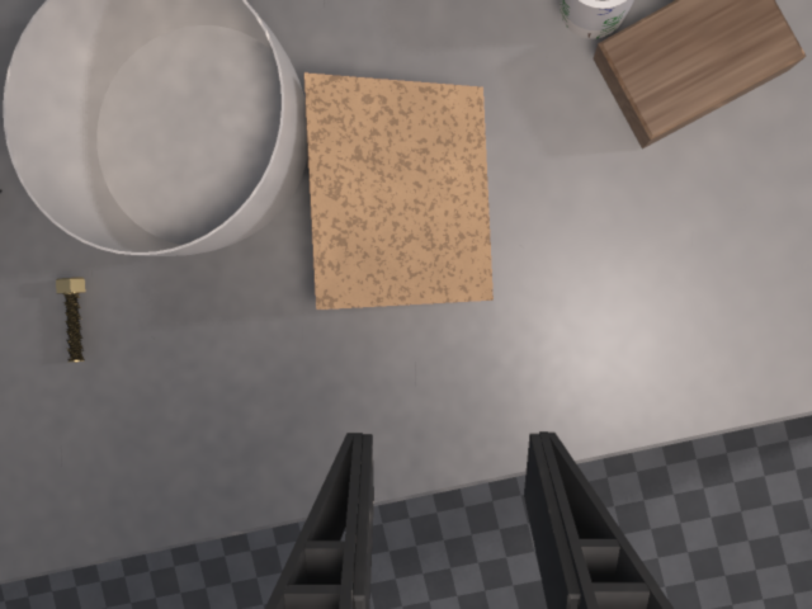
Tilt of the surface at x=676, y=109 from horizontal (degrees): 0 deg
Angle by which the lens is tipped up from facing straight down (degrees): 8 deg
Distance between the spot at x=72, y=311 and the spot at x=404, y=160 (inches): 7 inches
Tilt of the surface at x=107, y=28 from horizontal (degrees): 83 deg
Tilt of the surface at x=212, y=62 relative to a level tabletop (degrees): 0 deg
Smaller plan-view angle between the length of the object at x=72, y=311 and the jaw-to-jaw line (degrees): 86 deg
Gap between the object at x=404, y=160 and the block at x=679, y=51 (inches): 2 inches
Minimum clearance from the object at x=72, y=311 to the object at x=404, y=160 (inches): 5 inches
